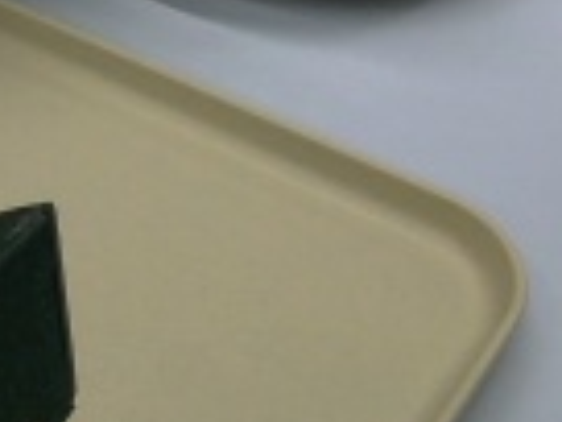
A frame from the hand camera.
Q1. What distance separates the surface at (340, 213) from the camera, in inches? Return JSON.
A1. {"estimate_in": 9.8}

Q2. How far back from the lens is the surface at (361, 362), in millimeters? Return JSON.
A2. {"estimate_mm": 208}

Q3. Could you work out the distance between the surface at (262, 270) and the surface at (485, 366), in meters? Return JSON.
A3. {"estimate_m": 0.063}

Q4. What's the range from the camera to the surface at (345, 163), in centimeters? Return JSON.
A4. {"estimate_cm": 25.2}

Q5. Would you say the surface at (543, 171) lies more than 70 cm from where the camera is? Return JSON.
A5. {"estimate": false}

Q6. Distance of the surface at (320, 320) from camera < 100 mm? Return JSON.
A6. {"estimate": false}

